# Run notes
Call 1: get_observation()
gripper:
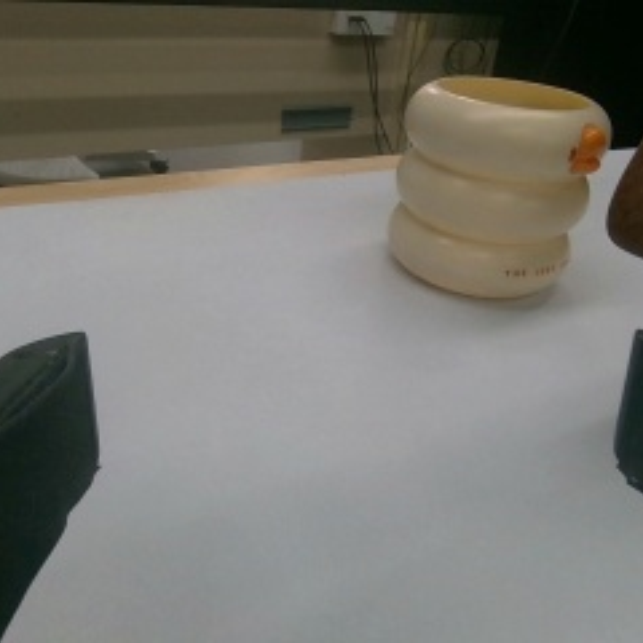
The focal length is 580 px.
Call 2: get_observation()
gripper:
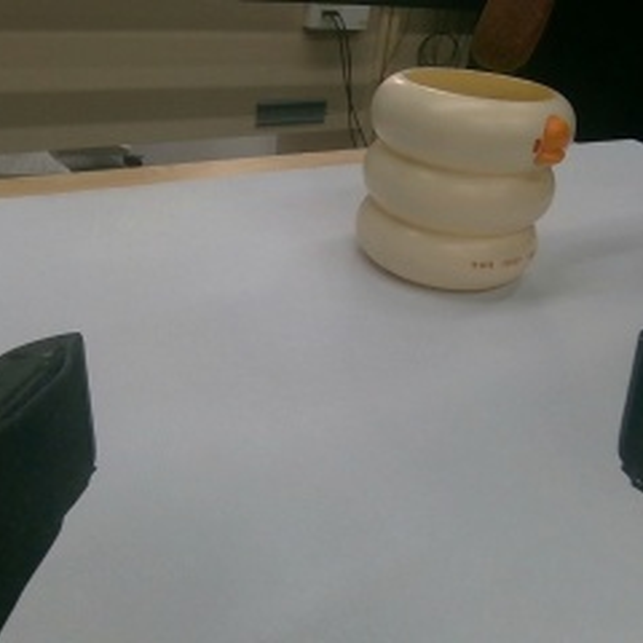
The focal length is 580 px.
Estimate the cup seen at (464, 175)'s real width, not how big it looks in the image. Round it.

Around 10cm

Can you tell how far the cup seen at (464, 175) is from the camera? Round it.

Around 28cm

